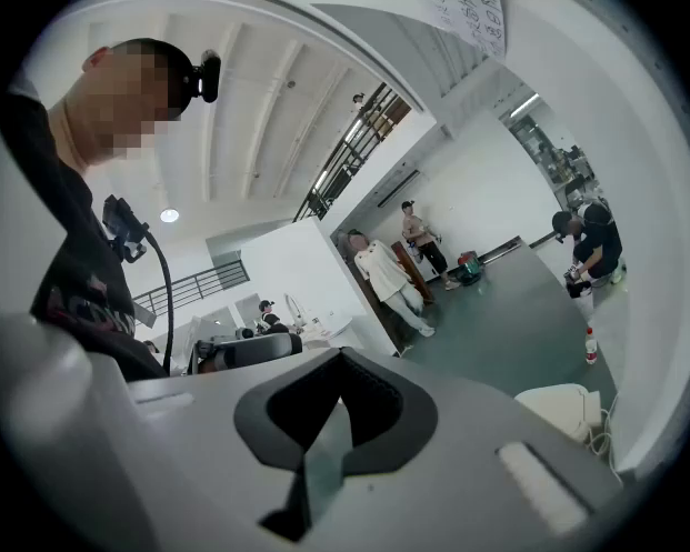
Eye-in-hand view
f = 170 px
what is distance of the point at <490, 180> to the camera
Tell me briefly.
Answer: Its depth is about 2.35 meters.
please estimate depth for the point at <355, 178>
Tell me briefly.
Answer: Its depth is about 3.06 meters.
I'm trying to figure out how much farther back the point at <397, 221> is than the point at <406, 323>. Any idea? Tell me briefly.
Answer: By about 1.47 meters.
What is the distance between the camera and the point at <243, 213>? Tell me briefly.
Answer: Around 5.57 meters.
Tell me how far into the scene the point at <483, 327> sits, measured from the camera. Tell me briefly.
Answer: 1.41 meters.
